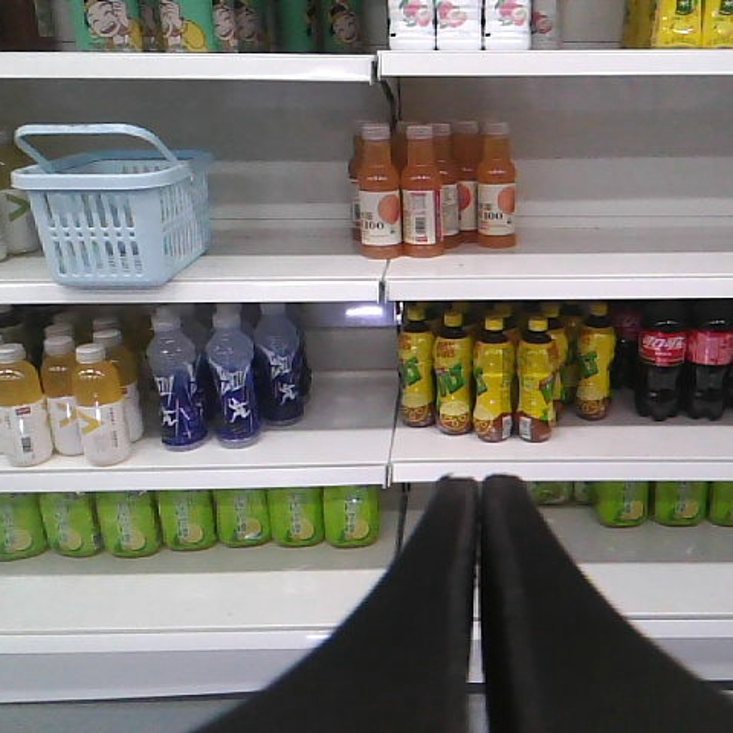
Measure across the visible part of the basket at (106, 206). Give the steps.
Actual size ≈ 24.3 cm
Endpoints: (31, 206), (206, 206)
Apparent size = 206 - 31 = 175 px
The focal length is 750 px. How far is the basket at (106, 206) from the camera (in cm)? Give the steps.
Depth = focal length · actual size / apparent size = 750 · 24.3 / 175 = 104.1 cm
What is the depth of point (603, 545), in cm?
137.8
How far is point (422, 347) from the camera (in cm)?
122.7
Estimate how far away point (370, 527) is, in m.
1.39
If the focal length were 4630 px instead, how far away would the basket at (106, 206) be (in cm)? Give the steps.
Depth = focal length · actual size / apparent size = 4630 · 24.3 / 175 = 642.9 cm
